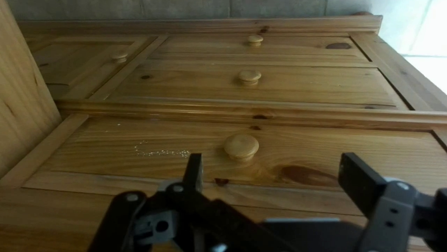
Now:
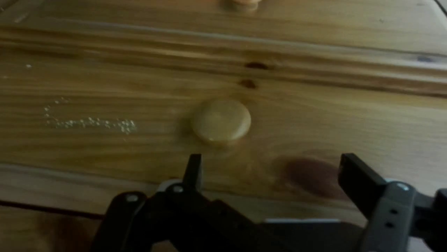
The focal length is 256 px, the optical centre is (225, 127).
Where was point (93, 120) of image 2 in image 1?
[164, 151]
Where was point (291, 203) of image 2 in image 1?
[286, 187]
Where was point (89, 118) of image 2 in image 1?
[162, 150]
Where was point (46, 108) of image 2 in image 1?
[135, 146]
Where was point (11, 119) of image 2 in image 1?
[115, 153]
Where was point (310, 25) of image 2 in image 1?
[293, 91]
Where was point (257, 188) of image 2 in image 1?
[266, 181]
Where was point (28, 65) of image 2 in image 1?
[118, 124]
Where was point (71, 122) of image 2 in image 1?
[151, 153]
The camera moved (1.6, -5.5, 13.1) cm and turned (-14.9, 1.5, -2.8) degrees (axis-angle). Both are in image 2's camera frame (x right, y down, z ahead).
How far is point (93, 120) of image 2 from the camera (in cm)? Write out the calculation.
Same point in image 1: (164, 151)
Lens distortion: small
With the camera's turn undone = (164, 151) rotated by (14.9, -1.5, 2.8) degrees = (157, 81)
Disparity in x = 157 - 93 = 64 px
Pixels from centre = 157 - 225 = -68 px
Depth = (focal length * move right - pixels from centre * move ahead) / disparity = (256 * 1.6 - (-68) * 13.1) / 64 = (409.6 - (-890.8)) / 64 = 1300.4 / 64 = 20.3 cm
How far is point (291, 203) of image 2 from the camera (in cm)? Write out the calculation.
Same point in image 1: (286, 187)
Lens distortion: small
With the camera's turn undone = (286, 187) rotated by (14.9, -1.5, 2.8) degrees = (276, 122)
Disparity in y = 122 - 203 = -81 px
Pixels from centre = 122 - 127 = -5 px
Depth = (focal length * move down - pixels from centre * move ahead) / disparity = (256 * (-5.5) - (-5) * 13.1) / (-81) = (-1408 - (-65.5)) / (-81) = -1342.5 / (-81) = 16.6 cm
